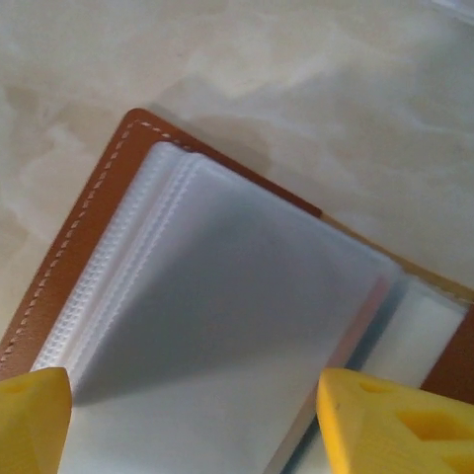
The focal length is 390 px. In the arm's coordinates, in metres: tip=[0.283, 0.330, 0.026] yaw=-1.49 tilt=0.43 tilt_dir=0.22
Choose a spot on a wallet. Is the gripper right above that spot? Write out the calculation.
Wallet: pixel (196, 293)
Spot straight below the gripper: (197, 370)
Gap right in the image ~ 0.000 m
Gap up in the image ~ 0.021 m
Image right, in the arm's axes = (cos(yaw), sin(yaw)) = (cos(-1.49), sin(-1.49)) = (0.081, -0.997)
Image up, in the arm's axes = (-sin(yaw), cos(yaw)) = (0.997, 0.081)
Move = gap right * image right + gap up * image up = 0.000 * (0.081, -0.997) + 0.021 * (0.997, 0.081) = (0.021, 0.002) m
Goal = tip + move = (0.283, 0.330) + (0.021, 0.002) = (0.304, 0.332) m
Length of the move = sqrt(0.021**2 + 0.002**2) = 0.021 m
Lined up (within 0.02 m)? 0.021 >= 0.02, so no
